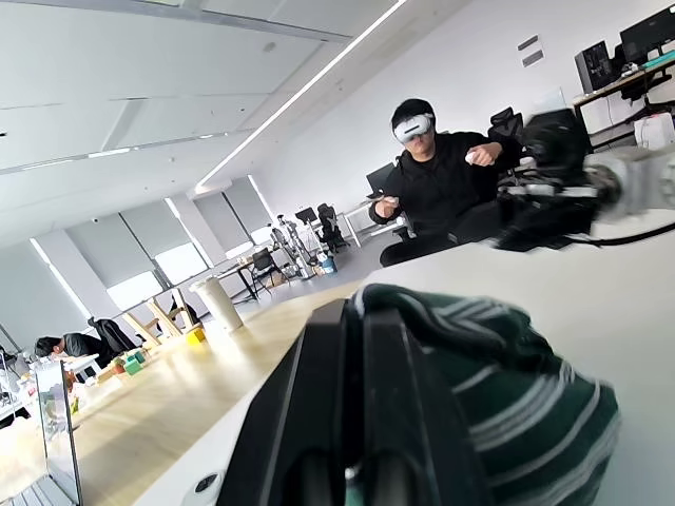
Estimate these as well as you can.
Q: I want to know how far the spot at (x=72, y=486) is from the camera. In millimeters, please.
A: 484 millimeters or so.
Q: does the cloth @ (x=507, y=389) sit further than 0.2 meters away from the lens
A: no
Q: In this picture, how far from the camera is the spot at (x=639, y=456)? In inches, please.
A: Roughly 8 inches.
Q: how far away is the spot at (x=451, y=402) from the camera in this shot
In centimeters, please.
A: Roughly 6 centimeters.
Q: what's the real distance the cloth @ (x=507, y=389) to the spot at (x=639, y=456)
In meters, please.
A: Looks like 0.20 meters.
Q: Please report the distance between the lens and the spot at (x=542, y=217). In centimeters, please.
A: The camera is 26 centimeters from the spot at (x=542, y=217).
